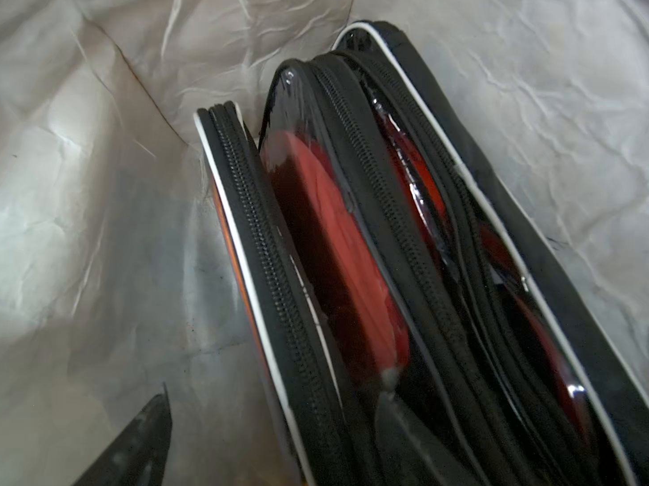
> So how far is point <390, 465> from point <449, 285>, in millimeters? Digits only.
62
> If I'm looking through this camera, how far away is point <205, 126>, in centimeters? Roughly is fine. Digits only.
10
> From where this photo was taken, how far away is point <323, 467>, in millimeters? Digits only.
91
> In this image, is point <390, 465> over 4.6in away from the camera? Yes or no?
No.
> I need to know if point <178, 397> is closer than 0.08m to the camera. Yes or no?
No.
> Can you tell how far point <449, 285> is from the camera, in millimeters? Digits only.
123
